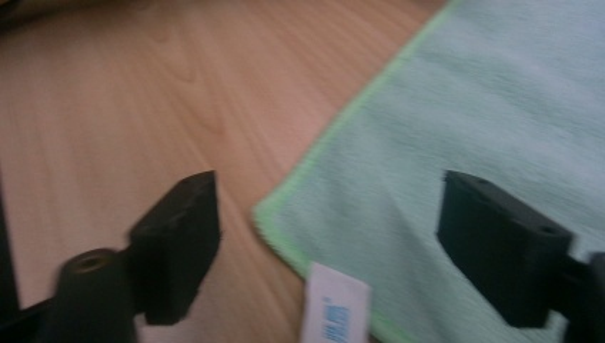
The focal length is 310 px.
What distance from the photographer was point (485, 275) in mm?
73

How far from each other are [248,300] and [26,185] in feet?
0.394

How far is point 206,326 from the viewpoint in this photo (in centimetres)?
11.2

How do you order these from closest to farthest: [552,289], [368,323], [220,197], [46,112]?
1. [552,289]
2. [368,323]
3. [220,197]
4. [46,112]

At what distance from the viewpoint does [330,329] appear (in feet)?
0.358

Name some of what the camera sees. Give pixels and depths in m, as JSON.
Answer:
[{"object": "white label", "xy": [331, 300], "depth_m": 0.113}, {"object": "cloth", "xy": [463, 122], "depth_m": 0.146}]

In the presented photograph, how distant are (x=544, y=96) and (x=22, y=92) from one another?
275 mm

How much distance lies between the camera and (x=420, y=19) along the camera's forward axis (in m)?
0.180

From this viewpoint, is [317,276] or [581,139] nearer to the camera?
[317,276]

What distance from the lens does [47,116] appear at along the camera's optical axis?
16.2cm

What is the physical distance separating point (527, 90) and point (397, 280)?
116mm

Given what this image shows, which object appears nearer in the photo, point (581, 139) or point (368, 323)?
point (368, 323)

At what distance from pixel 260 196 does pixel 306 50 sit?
0.090 metres

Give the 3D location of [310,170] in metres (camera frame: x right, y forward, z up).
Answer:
(0.004, 0.139, 0.000)

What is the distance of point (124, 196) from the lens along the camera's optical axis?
0.138 metres

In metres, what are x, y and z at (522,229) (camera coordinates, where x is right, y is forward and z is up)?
(0.045, 0.062, -0.012)

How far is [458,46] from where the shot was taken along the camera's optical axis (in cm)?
16.8

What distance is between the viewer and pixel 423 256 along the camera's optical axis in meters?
0.119
